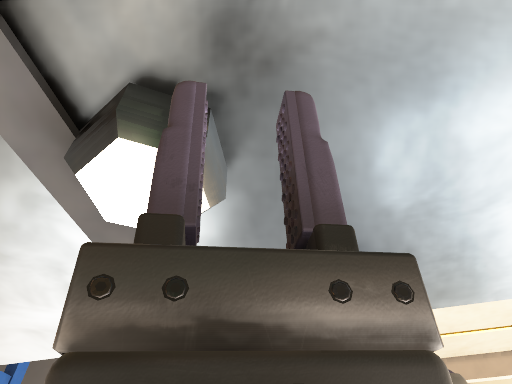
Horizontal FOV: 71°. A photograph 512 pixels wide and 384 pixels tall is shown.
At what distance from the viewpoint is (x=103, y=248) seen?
6.8 cm

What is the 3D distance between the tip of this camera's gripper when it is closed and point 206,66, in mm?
32

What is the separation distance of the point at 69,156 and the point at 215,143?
0.060 m

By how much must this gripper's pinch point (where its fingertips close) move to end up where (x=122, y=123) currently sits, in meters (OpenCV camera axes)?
(-0.045, 0.005, 0.007)

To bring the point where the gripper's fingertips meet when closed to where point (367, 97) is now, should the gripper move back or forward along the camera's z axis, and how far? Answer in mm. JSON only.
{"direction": "forward", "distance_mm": 30}

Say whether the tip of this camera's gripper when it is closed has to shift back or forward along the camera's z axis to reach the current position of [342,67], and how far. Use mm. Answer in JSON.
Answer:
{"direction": "forward", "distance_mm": 21}

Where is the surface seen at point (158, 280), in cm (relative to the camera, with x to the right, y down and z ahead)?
(-1.8, 1.6, 6.6)

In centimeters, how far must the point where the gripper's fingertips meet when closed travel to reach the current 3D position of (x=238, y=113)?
3.5

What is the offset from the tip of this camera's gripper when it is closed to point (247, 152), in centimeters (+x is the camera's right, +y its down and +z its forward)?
(0.0, 1.1, 4.9)

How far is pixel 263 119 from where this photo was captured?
163 millimetres

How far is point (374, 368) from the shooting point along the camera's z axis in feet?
0.202

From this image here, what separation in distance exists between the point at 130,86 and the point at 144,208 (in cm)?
5.2

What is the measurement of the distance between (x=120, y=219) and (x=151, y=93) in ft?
0.190

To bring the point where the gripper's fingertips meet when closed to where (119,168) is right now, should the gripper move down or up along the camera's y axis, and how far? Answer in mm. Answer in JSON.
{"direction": "down", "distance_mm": 21}

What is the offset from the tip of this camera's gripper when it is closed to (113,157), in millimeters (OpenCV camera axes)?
(-51, 17, 12)

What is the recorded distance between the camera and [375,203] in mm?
203

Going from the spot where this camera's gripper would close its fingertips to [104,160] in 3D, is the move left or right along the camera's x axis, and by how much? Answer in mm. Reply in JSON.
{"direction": "left", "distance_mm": 54}

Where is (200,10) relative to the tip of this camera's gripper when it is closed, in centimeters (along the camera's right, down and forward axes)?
(-1.6, -3.6, 0.5)

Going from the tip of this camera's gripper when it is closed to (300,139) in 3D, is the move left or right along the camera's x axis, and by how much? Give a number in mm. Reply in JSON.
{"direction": "right", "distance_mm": 18}

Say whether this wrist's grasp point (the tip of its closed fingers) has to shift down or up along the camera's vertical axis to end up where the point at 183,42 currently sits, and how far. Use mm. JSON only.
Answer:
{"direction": "up", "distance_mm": 27}
